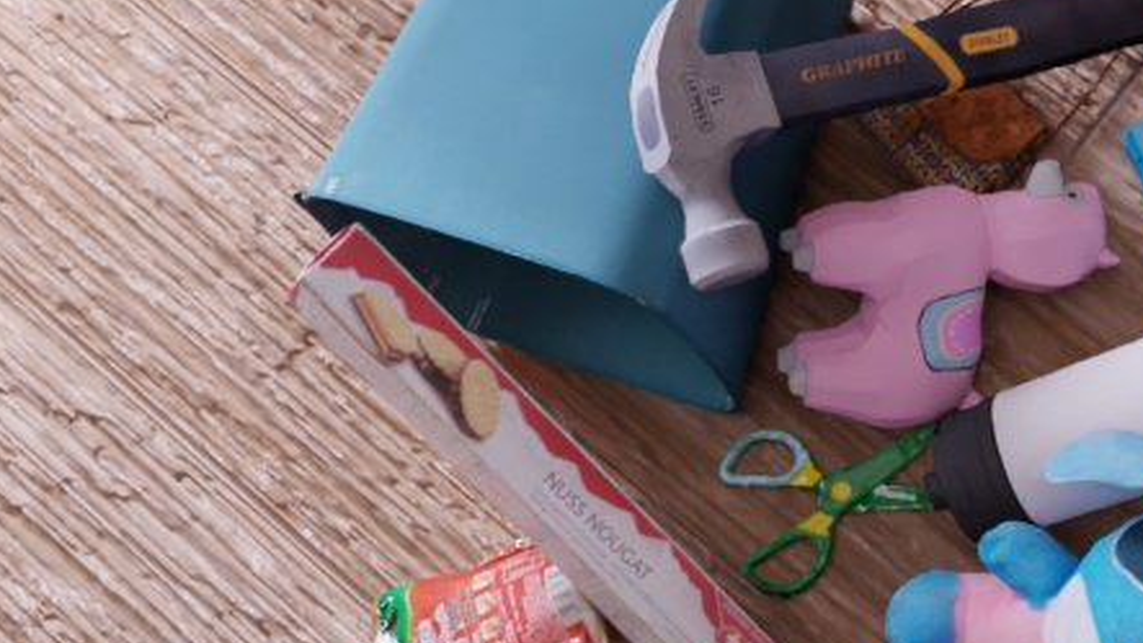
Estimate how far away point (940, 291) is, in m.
1.087
